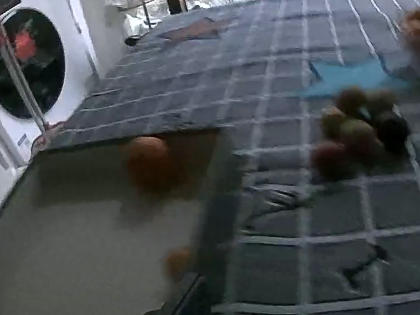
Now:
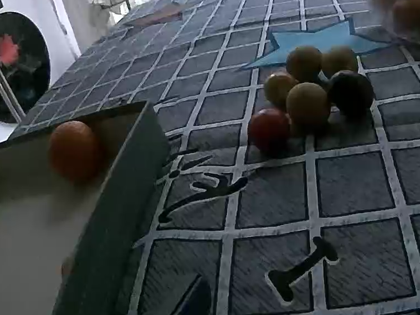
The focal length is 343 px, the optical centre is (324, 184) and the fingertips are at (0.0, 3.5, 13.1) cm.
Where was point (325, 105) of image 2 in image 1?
[373, 140]
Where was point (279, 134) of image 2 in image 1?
[338, 162]
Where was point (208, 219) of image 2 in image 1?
[285, 229]
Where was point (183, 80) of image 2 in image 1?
[237, 102]
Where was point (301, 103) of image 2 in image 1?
[354, 138]
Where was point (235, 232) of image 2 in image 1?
[308, 239]
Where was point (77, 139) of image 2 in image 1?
[156, 154]
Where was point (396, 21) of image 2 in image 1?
out of view
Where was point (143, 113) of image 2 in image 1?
[221, 137]
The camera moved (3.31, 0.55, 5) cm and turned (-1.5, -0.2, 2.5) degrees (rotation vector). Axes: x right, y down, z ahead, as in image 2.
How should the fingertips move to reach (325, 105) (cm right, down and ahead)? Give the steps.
In image 1: (373, 140)
Lens distortion: small
Corrected for the turn = (373, 140) rotated by (1.5, 0.2, -2.5) degrees = (372, 129)
Parallax in x = 372 − 325 = 47 px
Pixels from centre = 372 − 324 = 48 px
Depth = (focal length × move right − pixels from centre × move ahead) ÷ parallax = (343 × 3.31 − 48 × 5) ÷ 47 = (1135.33 − 240) ÷ 47 = 895.33 ÷ 47 = 19.0 cm
Right of the camera = (x − centre x) × depth ÷ focal length = (325 − 324) × 19.0 ÷ 343 = 0.1 cm
Down from the camera = (y − centre y) × depth ÷ focal length = (105 − 184) × 19.0 ÷ 343 = -4.4 cm
Offset = (right, down, depth) − fingertips = (0.1, -4.4, 19.0) − (0.0, 3.5, 13.1) = (0.1, -7.9, 5.9) cm
Would closing now pinch that exact spot? no
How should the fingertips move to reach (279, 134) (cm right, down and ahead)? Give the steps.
In image 1: (338, 162)
Lens distortion: small
Corrected for the turn = (338, 162) rotated by (1.5, 0.2, -2.5) degrees = (338, 152)
Parallax in x = 338 − 279 = 59 px
Pixels from centre = 338 − 324 = 14 px
Depth = (focal length × move right − pixels from centre × move ahead) ÷ parallax = (343 × 3.31 − 14 × 5) ÷ 59 = (1135.33 − 70) ÷ 59 = 1065.33 ÷ 59 = 18.1 cm
Right of the camera = (x − centre x) × depth ÷ focal length = (279 − 324) × 18.1 ÷ 343 = -2.4 cm
Down from the camera = (y − centre y) × depth ÷ focal length = (134 − 184) × 18.1 ÷ 343 = -2.6 cm
Offset = (right, down, depth) − fingertips = (-2.4, -2.6, 18.1) − (0.0, 3.5, 13.1) = (-2.4, -6.1, 5.0) cm
Would closing now pinch that exact spot? no
